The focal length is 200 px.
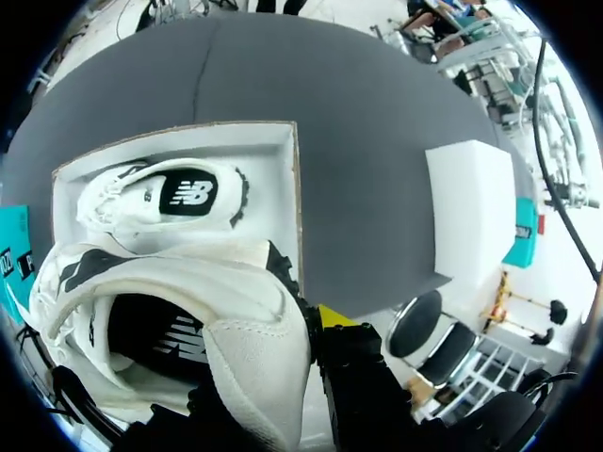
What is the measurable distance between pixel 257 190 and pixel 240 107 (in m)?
0.142

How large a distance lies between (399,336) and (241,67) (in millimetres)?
1013

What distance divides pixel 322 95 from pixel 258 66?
0.130 meters

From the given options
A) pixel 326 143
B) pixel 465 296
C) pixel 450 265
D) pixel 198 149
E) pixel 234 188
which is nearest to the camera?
pixel 234 188

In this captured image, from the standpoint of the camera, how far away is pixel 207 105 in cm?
24.4

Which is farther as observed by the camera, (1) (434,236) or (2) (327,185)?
(1) (434,236)

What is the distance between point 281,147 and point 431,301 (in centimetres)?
89.6

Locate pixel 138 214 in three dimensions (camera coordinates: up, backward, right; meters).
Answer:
(0.020, -0.167, -0.184)

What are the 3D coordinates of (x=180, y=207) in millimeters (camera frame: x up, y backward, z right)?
(31, -217, -155)

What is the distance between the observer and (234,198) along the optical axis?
187 millimetres

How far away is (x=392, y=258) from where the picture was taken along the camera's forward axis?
372 millimetres

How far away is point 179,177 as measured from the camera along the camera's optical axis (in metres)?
0.212

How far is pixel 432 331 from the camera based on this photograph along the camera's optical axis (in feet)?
2.556

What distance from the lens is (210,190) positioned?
22.2 cm

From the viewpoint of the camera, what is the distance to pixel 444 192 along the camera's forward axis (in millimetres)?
365

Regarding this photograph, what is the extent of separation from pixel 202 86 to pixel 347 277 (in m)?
0.424

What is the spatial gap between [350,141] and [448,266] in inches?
14.29

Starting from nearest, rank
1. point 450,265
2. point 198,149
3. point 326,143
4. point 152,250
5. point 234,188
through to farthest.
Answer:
point 234,188 < point 198,149 < point 152,250 < point 326,143 < point 450,265

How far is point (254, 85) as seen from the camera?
0.260 metres

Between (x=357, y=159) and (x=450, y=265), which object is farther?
(x=450, y=265)

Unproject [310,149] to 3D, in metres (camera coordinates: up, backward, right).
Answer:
(0.133, -0.300, 0.012)

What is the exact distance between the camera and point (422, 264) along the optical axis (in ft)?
1.325

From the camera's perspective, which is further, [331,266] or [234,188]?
[331,266]
